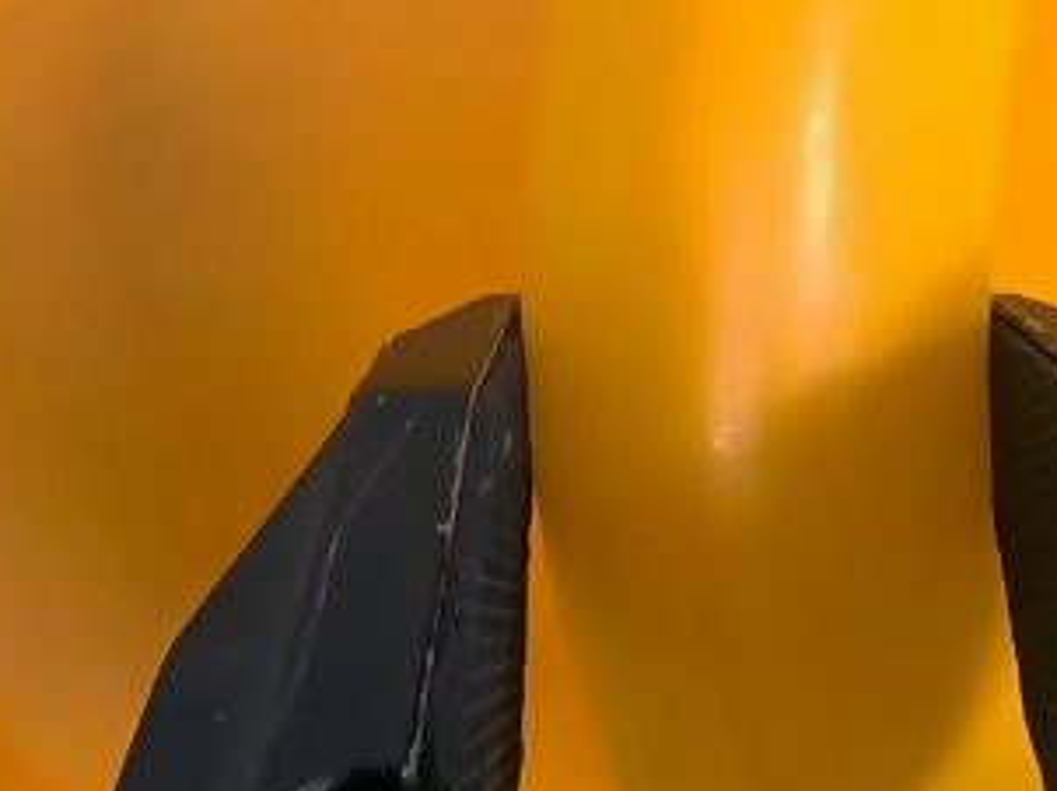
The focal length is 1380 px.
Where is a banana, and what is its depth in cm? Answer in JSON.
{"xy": [764, 190], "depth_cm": 9.2}
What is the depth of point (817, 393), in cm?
9.1
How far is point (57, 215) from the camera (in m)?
0.17
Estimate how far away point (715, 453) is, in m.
0.09
